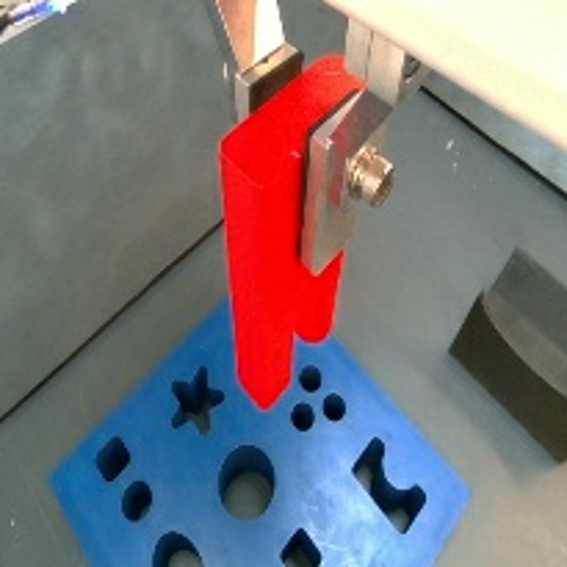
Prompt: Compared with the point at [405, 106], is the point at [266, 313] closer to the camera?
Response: yep

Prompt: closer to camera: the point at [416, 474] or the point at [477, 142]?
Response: the point at [416, 474]

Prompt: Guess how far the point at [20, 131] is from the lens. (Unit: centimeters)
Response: about 38.6 centimeters

